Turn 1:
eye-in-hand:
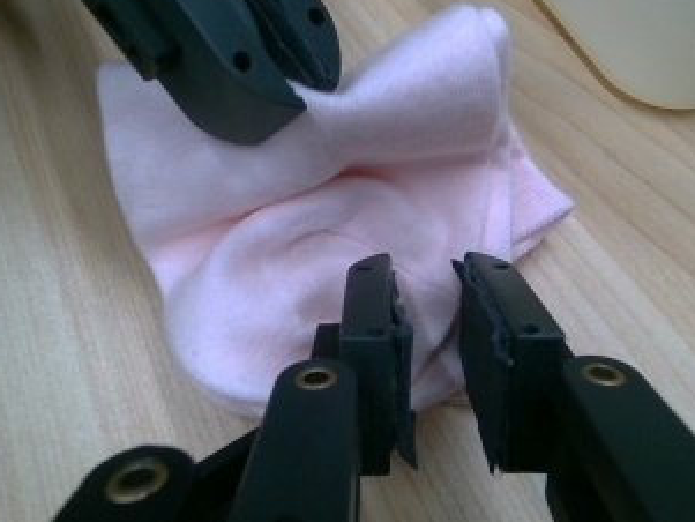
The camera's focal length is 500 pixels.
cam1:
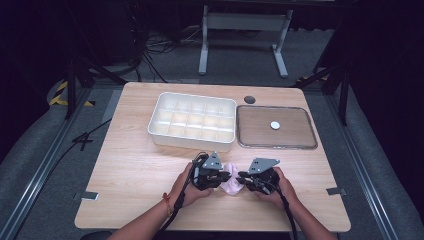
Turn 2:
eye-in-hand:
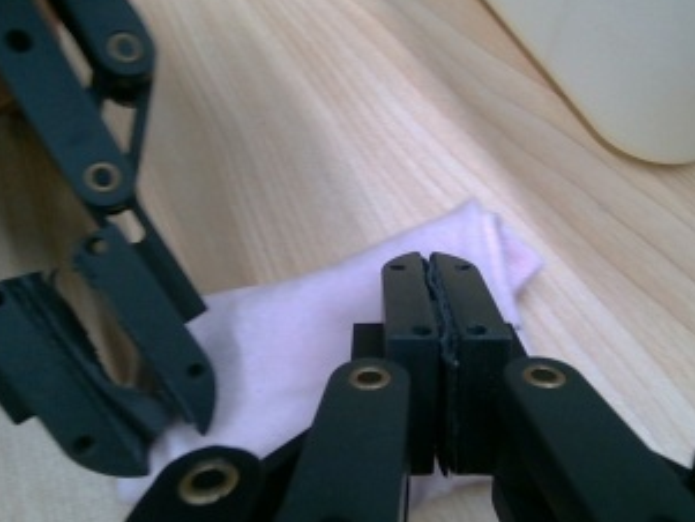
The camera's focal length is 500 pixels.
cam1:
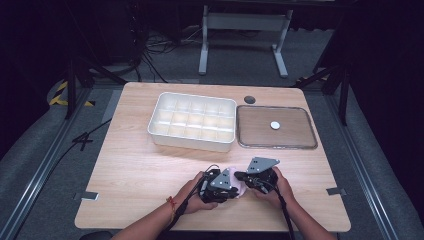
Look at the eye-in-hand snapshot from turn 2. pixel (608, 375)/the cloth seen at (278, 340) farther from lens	pixel (608, 375)
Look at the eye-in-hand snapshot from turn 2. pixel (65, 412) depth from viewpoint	87 millimeters
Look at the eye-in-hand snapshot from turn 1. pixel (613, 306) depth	123 millimeters
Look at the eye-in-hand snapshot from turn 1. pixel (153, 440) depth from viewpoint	110 millimeters
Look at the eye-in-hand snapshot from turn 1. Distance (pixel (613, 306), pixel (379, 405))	87 millimeters
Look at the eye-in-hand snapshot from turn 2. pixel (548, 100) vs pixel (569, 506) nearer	pixel (569, 506)
